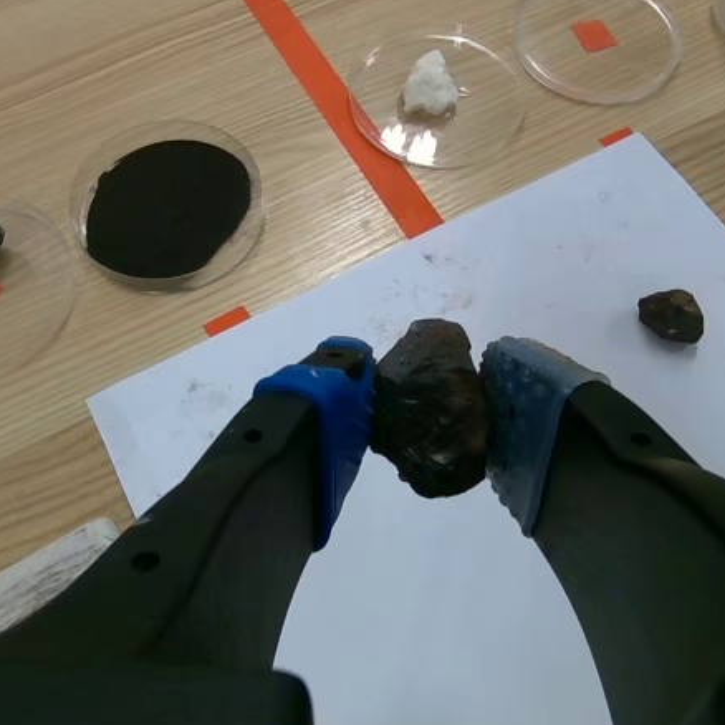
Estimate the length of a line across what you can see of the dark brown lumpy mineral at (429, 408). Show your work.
Actual size ≈ 2.3 cm
Opposite edges: (373, 408), (485, 408)
Size in pixels = 485 − 373 = 112 px
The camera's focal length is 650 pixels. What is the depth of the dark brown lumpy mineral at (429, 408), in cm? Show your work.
Distance = focal length × actual size ÷ size in pixels = 650 × 2.3 ÷ 112 = 13.3 cm
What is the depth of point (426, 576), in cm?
24.2
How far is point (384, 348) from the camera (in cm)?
27.6
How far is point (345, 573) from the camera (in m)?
0.241
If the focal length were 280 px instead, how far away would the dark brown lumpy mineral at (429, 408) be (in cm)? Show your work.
Distance = focal length × actual size ÷ size in pixels = 280 × 2.3 ÷ 112 = 5.8 cm
